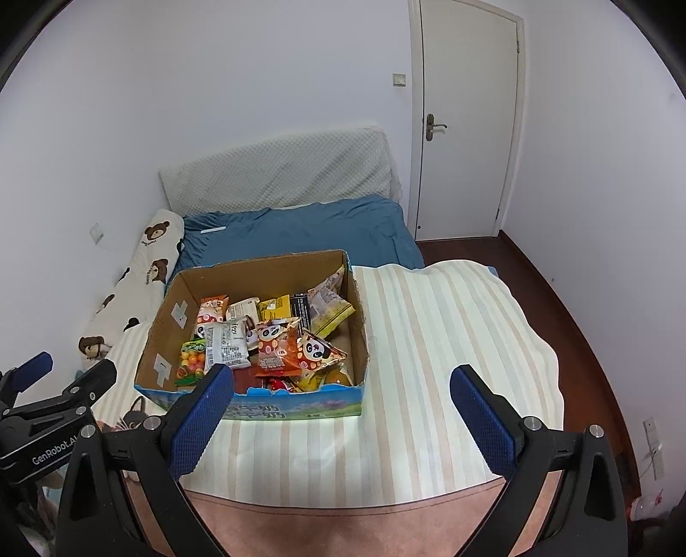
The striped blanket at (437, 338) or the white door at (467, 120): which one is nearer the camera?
the striped blanket
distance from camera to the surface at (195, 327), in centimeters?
46.5 cm
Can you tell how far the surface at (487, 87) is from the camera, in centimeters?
113.1 cm
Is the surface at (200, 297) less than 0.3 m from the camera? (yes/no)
no
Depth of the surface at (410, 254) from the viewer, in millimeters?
1136 mm
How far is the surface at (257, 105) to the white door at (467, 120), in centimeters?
131.2 cm
